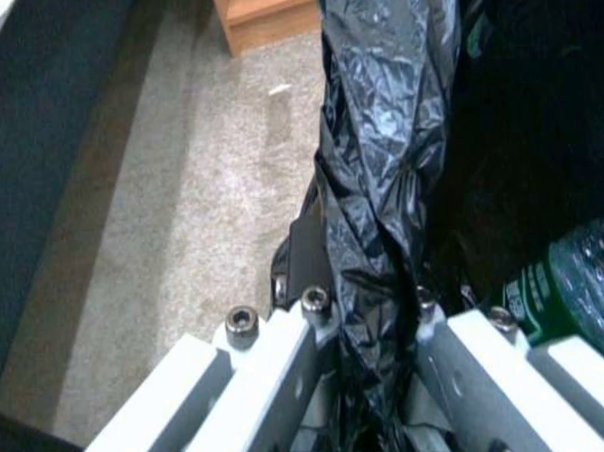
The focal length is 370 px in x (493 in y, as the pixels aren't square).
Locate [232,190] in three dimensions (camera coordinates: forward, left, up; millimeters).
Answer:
(638, 119, 47)

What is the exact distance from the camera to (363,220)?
9.2 cm

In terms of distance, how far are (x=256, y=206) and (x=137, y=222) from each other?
0.732ft

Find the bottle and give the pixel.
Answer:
(592, 283)

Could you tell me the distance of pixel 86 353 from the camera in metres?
0.561

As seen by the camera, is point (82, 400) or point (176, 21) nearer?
point (82, 400)

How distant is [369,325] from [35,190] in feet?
1.408

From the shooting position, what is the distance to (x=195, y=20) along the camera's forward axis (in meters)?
0.925

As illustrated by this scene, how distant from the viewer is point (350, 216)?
0.309 ft

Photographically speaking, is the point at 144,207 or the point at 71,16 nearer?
the point at 71,16

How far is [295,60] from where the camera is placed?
75.6 centimetres

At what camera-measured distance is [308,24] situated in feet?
2.573

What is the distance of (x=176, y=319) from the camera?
1.802 feet

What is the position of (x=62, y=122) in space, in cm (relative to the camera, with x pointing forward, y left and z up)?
(44.3, 28.5, 9.3)

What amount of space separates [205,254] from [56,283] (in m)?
0.273

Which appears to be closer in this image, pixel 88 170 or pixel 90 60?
pixel 90 60

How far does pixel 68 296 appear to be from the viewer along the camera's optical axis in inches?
24.37

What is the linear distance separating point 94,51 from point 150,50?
429mm
